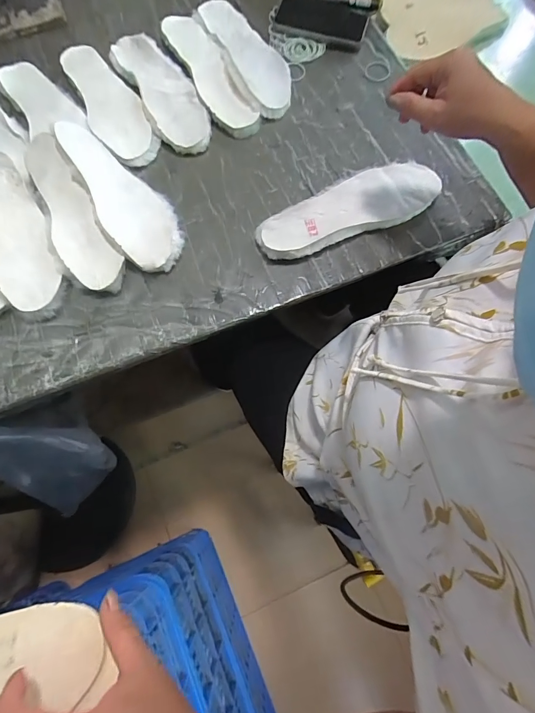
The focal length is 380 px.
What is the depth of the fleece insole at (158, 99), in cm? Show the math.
Endpoints: (126, 36), (202, 152)
Real size ≈ 22.1 cm
Size in the image = √((202 - 126)² + (152 - 36)²) = 139 px
Depth = focal length × real size / size in the image = 380 × 22.1 / 139 = 60.4 cm
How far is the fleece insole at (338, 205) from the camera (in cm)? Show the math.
Endpoints: (255, 241), (439, 177)
Real size ≈ 28.1 cm
Size in the image = √((439 - 255)² + (241 - 177)²) = 195 px
Depth = focal length × real size / size in the image = 380 × 28.1 / 195 = 54.8 cm
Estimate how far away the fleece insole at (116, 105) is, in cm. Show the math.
Endpoints: (81, 45), (140, 167)
Real size ≈ 21.8 cm
Size in the image = √((140 - 81)² + (167 - 45)²) = 136 px
Depth = focal length × real size / size in the image = 380 × 21.8 / 136 = 60.9 cm
